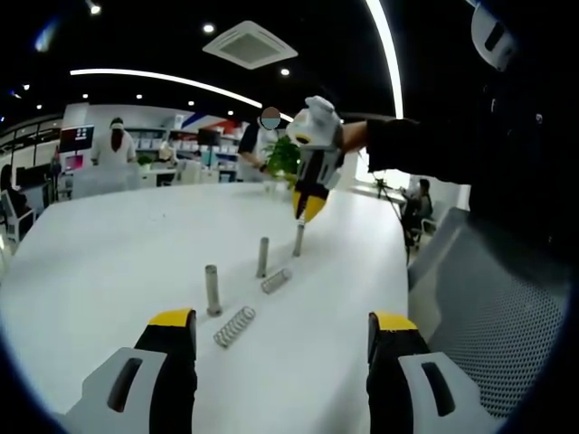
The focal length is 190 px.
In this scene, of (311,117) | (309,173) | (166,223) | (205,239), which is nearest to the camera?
(311,117)

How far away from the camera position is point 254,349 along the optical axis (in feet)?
0.48

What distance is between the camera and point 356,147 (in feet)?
1.00

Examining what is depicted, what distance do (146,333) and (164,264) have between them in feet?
0.73

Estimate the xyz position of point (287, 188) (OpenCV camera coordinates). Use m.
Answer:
(0.000, -0.174, 0.933)

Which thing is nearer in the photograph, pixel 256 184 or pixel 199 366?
pixel 199 366

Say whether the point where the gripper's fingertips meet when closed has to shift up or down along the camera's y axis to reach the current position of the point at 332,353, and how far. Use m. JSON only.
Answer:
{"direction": "down", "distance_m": 0.066}

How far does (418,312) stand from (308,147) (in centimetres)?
33.7

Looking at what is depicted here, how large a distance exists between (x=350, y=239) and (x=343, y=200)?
0.80 metres

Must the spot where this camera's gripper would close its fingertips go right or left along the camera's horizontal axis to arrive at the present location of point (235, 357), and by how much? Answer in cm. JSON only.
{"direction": "left", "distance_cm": 4.8}

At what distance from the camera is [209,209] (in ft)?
1.96

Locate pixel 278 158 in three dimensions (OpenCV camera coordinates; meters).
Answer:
(-0.045, -0.327, 0.923)

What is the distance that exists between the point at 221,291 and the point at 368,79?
3753 mm

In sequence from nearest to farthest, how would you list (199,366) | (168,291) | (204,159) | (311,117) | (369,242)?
(199,366) < (168,291) < (311,117) < (369,242) < (204,159)

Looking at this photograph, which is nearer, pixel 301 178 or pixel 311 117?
pixel 311 117

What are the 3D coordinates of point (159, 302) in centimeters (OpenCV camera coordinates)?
(-14.7, 9.1, 17.2)

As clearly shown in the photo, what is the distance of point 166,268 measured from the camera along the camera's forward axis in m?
0.24

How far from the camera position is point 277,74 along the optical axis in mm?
2884

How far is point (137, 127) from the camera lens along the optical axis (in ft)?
9.90

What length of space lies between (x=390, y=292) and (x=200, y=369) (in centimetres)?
27.7

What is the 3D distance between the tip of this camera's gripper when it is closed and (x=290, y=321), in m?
0.09

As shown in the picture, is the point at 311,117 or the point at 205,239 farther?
the point at 205,239

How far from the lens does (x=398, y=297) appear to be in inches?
9.73

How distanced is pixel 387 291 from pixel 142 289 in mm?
352

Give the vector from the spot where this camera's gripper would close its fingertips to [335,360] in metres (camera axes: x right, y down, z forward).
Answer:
(0.041, 0.069, 0.026)

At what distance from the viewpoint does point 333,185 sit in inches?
11.80

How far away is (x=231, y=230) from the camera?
43.8 cm
